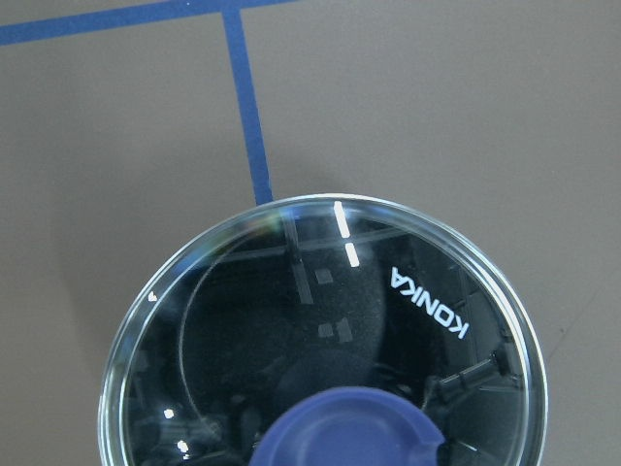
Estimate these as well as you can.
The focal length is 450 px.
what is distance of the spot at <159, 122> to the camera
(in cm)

25.0 centimetres.

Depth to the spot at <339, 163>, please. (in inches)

10.2 inches.

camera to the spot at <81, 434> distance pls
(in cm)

25.6 centimetres.

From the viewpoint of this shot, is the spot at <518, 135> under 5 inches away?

Nope.

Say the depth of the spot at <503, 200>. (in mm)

269 millimetres.

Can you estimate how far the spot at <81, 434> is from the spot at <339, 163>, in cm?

21.4 centimetres.

